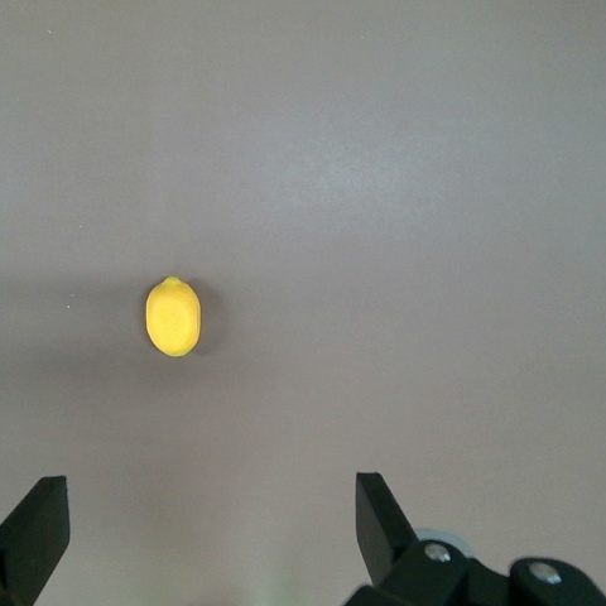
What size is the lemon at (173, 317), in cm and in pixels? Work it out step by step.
Physical size ≈ 8.8 cm
Opposite edges: (173, 277), (173, 356)
Size in pixels = 356 - 277 = 79 px
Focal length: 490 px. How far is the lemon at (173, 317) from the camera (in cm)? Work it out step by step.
Distance = focal length × physical size / size in pixels = 490 × 8.8 / 79 = 54.6 cm
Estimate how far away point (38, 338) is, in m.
0.599
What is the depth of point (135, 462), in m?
0.623
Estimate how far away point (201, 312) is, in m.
0.588
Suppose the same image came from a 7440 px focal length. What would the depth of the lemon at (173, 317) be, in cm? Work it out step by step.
Distance = focal length × physical size / size in pixels = 7440 × 8.8 / 79 = 828.8 cm
